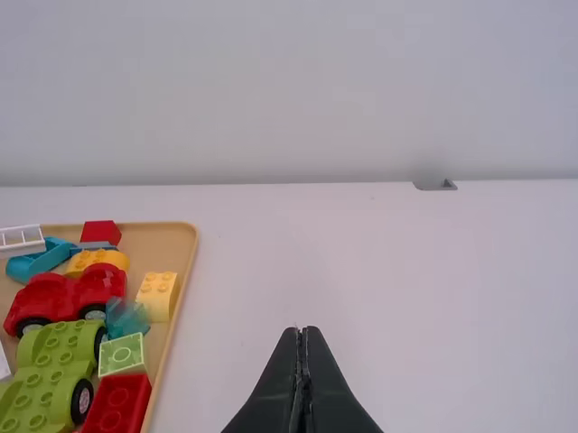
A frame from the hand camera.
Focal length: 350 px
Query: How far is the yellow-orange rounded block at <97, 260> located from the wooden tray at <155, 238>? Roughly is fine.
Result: Approx. 8 centimetres
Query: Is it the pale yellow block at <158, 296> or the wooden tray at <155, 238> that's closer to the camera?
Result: The pale yellow block
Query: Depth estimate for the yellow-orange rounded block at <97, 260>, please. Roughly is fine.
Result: Approx. 37 centimetres
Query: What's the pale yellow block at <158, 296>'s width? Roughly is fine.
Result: Approx. 4 centimetres
